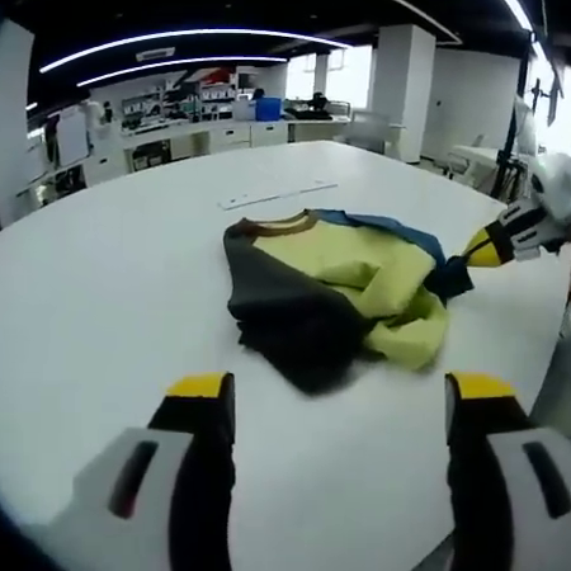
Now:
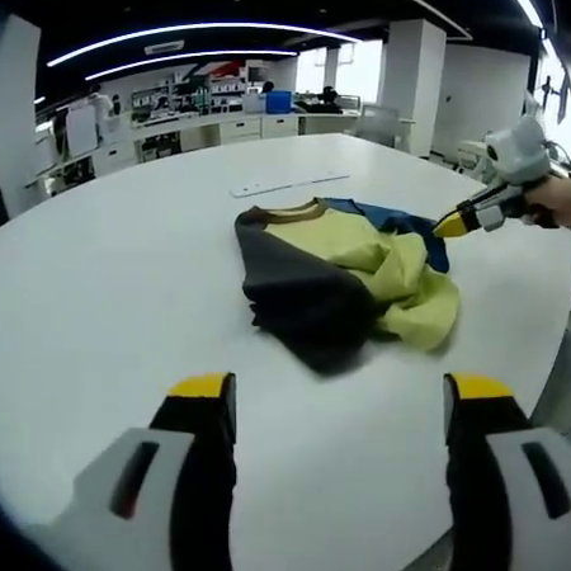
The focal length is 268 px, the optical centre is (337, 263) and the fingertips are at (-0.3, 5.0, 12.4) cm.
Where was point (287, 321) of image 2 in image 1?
[274, 340]
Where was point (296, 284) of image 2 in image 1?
[282, 303]
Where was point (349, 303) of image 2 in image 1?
[335, 322]
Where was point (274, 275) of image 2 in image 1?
[261, 293]
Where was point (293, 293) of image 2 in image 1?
[279, 312]
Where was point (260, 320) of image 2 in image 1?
[247, 338]
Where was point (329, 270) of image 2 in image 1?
[316, 288]
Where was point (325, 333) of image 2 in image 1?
[311, 352]
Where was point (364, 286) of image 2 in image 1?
[351, 304]
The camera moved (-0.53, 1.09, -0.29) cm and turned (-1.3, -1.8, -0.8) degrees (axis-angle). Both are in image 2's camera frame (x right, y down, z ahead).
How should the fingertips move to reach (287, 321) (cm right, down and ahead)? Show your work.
Same point in image 1: (274, 340)
Lens distortion: too large to triangulate
Depth by eye ~ 23.3 cm
Right of the camera ~ -4.4 cm
Down from the camera ~ 5.2 cm
Offset = (right, down, depth) - fingertips = (-4.4, 5.2, 23.3) - (-0.3, 5.0, 12.4) = (-4.1, 0.2, 10.9) cm
Would closing now pinch that exact spot? no
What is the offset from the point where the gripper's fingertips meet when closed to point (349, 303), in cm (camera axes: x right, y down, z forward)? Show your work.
Same point in image 1: (335, 322)
Lens distortion: small
Without the rotation = (335, 322) rotated by (1.3, 1.8, 0.8) degrees = (343, 316)
Parallax in y = 316 - 303 = 13 px
Pixels from centre = 316 - 263 = 53 px
Depth = (focal length * move down - pixels from centre * move ahead) / parallax = (268 * 1.09 - 53 * (-0.29)) / 13 = (292.12 - (-15.37)) / 13 = 307.49 / 13 = 23.7 cm
Right of the camera = (x - centre x) * depth / focal length = (349 - 337) * 23.7 / 268 = 1.1 cm
Down from the camera = (y - centre y) * depth / focal length = (303 - 263) * 23.7 / 268 = 3.5 cm
Offset = (right, down, depth) - fingertips = (1.1, 3.5, 23.7) - (-0.3, 5.0, 12.4) = (1.4, -1.5, 11.3) cm
Would closing now pinch that exact spot? no
